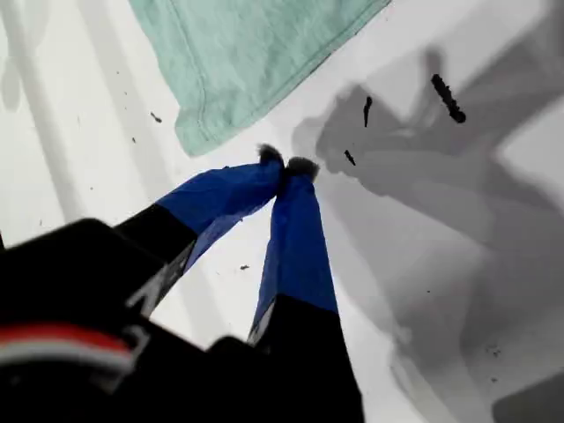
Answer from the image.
For the spot at pixel (363,347) and the spot at pixel (447,295), which is farther from the camera? the spot at pixel (363,347)
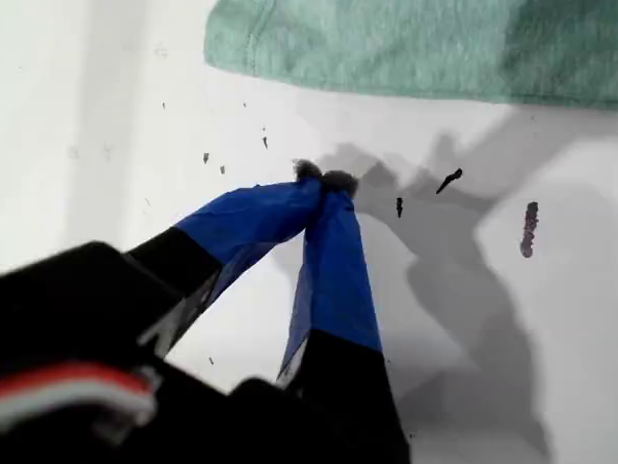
For the spot at pixel (612,36) and the spot at pixel (73,27), which is farther from the camera? the spot at pixel (73,27)
